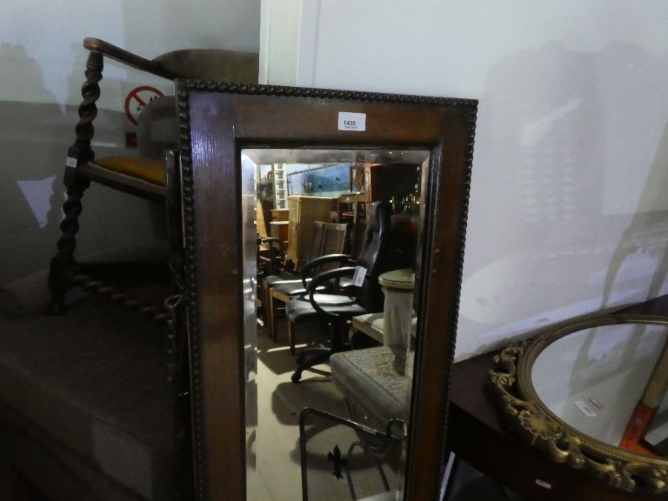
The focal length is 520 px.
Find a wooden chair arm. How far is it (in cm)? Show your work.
Pixel: (127, 58)
Edges: (84, 40), (177, 76)
Apparent span = sqrt((177 - 84)**2 + (76 - 40)**2) = 100 px
Real span ~ 33.0 cm
Distance = focal length * real span / apparent span = 520 * 33.0 / 100 = 171.6 cm
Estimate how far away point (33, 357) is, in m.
1.53
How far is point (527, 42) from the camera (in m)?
1.40
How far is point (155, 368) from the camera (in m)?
1.53
